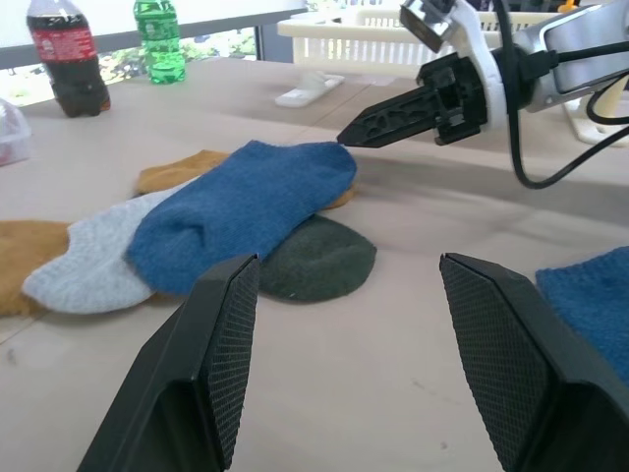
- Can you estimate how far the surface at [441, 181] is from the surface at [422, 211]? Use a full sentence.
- The distance of the surface at [422, 211] from the surface at [441, 181] is about 0.056 m.
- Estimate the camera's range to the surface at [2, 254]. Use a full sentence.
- The surface at [2, 254] appears at a camera distance of 0.219 m.
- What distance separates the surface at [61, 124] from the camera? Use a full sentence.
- Along the camera's viewing axis, the surface at [61, 124] is 0.448 m out.
